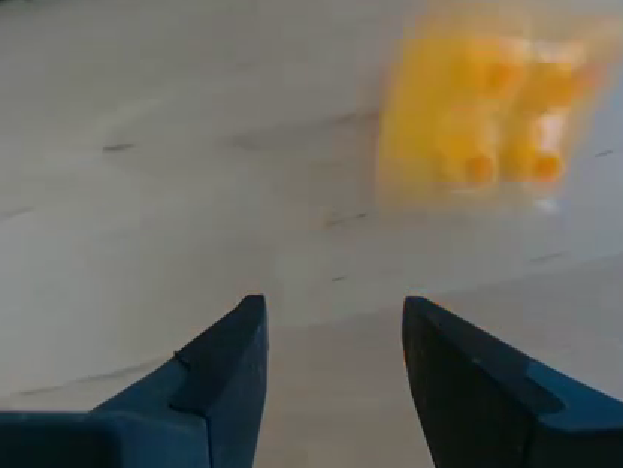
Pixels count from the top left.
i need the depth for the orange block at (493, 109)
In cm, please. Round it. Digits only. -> 12
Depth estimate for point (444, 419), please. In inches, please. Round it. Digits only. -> 3
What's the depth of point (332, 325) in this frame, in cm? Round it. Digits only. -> 12
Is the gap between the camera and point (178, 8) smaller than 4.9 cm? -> No
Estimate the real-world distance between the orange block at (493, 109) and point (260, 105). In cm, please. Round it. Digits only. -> 6
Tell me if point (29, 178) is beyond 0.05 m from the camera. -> Yes
